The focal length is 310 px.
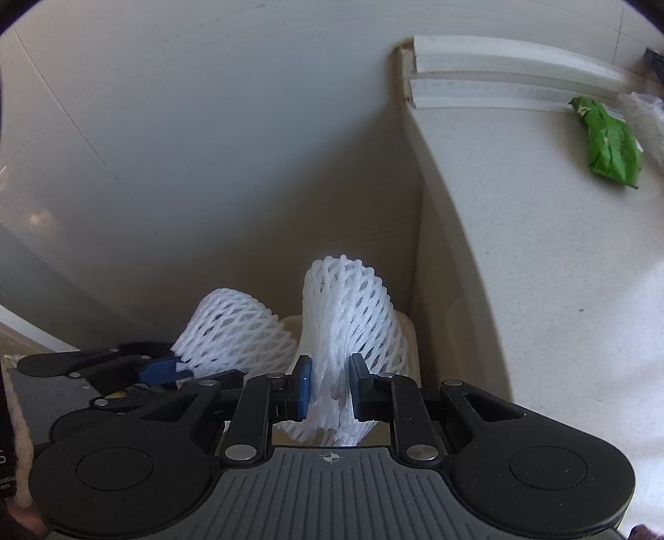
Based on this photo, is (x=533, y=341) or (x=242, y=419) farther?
(x=533, y=341)

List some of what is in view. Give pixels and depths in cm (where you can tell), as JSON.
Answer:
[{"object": "white counter", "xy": [540, 249], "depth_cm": 14.9}, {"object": "green wrapper", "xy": [608, 141]}]

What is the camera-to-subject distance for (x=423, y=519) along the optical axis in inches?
1.52

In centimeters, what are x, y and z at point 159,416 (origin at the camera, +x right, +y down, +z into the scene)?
(-4.7, 3.5, 6.8)

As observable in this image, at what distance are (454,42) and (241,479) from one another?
0.870 ft

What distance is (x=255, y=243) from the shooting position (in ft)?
1.14

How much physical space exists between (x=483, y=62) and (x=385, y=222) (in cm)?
20.1

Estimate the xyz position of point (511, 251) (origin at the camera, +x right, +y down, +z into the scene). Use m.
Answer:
(0.098, -0.020, 0.151)

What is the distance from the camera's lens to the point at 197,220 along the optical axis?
304mm

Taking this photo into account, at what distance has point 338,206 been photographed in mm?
308

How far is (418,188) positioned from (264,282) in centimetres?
23.8

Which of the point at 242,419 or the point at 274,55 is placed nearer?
the point at 242,419

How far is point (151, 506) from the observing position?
0.04 metres

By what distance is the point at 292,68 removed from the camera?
181mm

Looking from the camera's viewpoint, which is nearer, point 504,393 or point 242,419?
point 242,419

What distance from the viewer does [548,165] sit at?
7.11 inches

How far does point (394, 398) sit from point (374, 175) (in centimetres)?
23.9

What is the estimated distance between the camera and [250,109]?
0.21 metres
